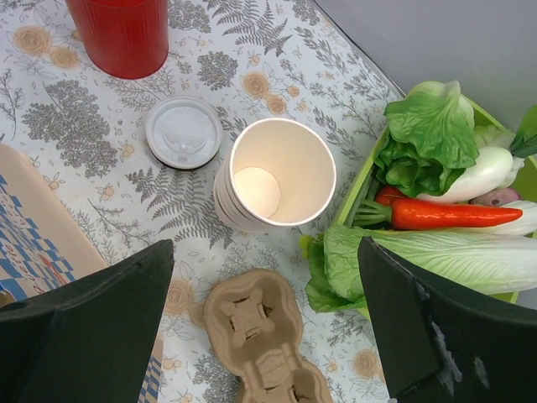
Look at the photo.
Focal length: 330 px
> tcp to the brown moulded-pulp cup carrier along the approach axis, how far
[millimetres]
66
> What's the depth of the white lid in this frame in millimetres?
411
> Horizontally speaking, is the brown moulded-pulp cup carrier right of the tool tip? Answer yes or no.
no
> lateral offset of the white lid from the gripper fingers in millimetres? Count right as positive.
-106
